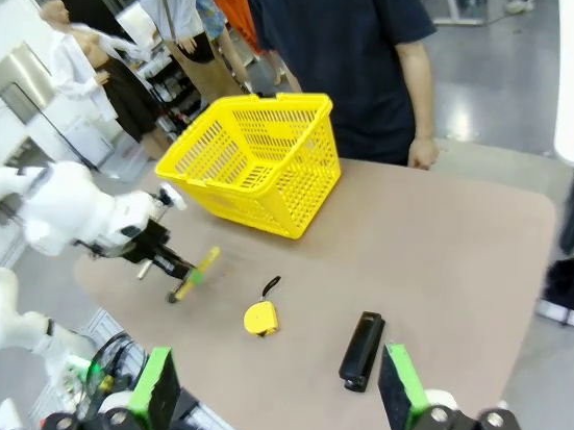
What is the true 3D distance from pixel (208, 76) to the stapler at (362, 350)? Reply in plain English. Approximately 2.05 m.
camera to the stapler at (362, 350) longer than camera to pixel (331, 25)? no
please estimate depth for pixel (519, 235)
Reply in plain English. Around 0.55 m.
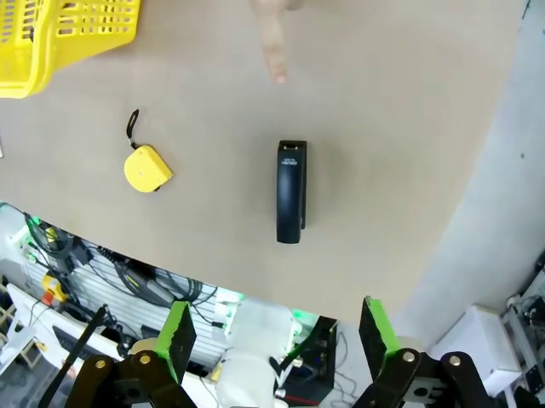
What is the true 3D distance from pixel (66, 155) to the stapler at (290, 191)? Reply in plain English. Approximately 0.38 m.
camera to the stapler at (290, 191) longer than camera to pixel (404, 314)? no
please estimate depth for pixel (451, 23)
Reply in plain English. Around 0.26 m.
